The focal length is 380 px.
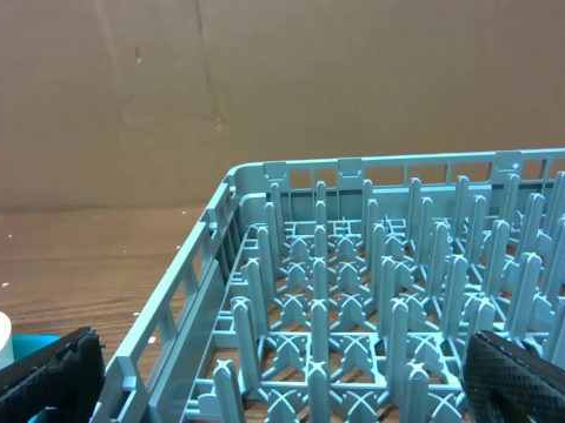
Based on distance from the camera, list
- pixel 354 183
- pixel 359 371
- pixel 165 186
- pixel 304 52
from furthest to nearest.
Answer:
1. pixel 165 186
2. pixel 304 52
3. pixel 354 183
4. pixel 359 371

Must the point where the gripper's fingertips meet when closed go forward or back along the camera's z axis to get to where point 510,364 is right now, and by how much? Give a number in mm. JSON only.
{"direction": "back", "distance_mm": 18}

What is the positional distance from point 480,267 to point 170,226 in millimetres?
426

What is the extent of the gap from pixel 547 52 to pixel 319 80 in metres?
0.319

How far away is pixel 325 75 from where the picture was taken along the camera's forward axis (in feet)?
1.813

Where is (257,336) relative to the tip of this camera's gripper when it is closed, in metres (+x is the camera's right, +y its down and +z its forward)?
(-0.022, 0.078, 0.247)

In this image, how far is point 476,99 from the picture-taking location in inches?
21.95

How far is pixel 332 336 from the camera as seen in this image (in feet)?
1.117

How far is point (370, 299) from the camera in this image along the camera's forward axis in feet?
1.255

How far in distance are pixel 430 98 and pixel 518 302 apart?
349 mm

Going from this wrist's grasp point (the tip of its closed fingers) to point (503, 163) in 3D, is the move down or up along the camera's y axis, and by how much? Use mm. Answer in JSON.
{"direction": "up", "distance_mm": 91}

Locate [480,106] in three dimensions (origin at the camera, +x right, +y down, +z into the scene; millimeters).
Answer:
(294, -156, 561)

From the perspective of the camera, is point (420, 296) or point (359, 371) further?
point (420, 296)

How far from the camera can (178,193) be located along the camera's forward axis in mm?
646

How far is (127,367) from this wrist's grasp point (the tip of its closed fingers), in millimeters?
134

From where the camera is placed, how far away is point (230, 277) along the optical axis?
421 mm

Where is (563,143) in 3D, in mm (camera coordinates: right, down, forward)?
(432, -104, 581)

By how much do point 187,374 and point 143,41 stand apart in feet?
1.534

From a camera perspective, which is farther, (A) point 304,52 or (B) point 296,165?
(A) point 304,52

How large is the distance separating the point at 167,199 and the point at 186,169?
0.219 feet

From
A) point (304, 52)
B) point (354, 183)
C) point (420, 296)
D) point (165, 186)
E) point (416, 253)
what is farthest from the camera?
point (165, 186)

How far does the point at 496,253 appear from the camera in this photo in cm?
35.6

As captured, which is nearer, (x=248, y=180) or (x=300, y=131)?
(x=248, y=180)

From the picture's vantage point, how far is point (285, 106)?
57.5 centimetres

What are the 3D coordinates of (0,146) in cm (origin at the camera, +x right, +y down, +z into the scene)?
(-46.7, -10.8, 62.7)

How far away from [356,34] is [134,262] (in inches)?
16.95

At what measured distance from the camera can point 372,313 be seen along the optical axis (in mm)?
373
